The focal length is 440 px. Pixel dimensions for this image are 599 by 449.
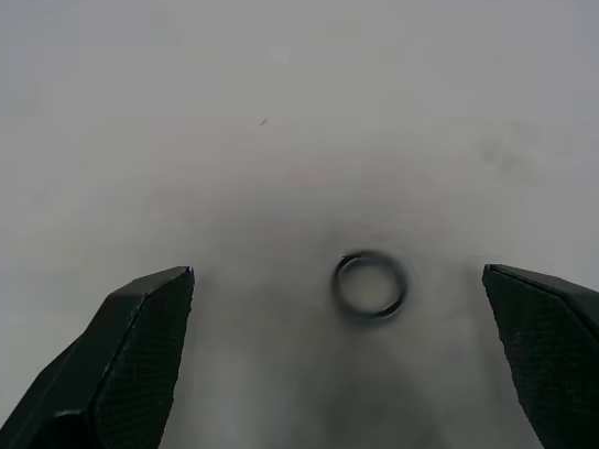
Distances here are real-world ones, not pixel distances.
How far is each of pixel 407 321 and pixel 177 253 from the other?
5.9 centimetres

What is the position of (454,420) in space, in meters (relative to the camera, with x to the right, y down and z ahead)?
(0.034, 0.043, 0.092)

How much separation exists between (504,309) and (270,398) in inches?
2.12

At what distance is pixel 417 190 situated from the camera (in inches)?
4.60

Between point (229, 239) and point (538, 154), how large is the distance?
90 mm

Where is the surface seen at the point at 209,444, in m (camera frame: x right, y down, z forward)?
(-0.019, 0.047, 0.091)

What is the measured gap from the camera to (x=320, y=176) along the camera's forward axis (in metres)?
0.12

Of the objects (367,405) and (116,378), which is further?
(367,405)

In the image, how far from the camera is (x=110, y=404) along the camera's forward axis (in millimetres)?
59

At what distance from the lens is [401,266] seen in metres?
0.11

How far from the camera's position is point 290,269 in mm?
108

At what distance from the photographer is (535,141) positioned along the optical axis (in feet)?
0.41

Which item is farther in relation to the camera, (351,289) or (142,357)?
(351,289)

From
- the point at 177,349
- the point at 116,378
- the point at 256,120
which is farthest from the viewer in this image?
the point at 256,120

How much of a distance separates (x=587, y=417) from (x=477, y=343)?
35 millimetres

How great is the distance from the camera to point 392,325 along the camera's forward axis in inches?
4.03

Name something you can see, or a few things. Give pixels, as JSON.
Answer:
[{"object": "small dark ring", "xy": [368, 285]}]

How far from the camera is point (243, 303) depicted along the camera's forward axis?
10.5 centimetres
